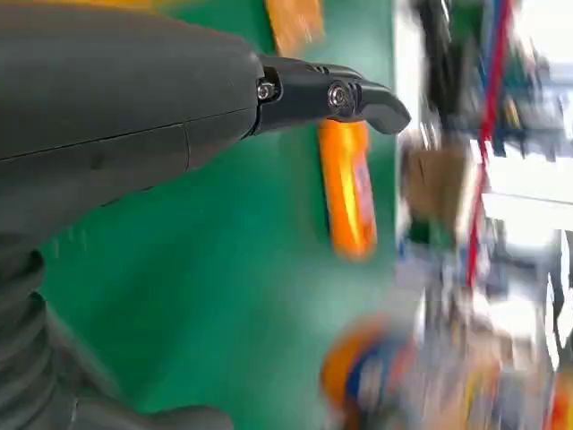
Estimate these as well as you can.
- Range to point (62, 299)?
- In this image, the depth of point (62, 299) is roughly 25.4 cm.
- Range to point (307, 366)?
- In this image, the depth of point (307, 366) is roughly 62.6 cm.
- Range to point (318, 350)?
- In this image, the depth of point (318, 350) is roughly 65.6 cm.
- Range to point (310, 134)?
- In this image, the depth of point (310, 134) is roughly 51.0 cm.
- Range to point (64, 245)?
- In this image, the depth of point (64, 245) is roughly 25.0 cm.
- Estimate how far point (310, 134) lies from point (64, 245) in the physical scene.
- Straight-line distance, point (64, 245) to point (310, 134): 33.7 cm.
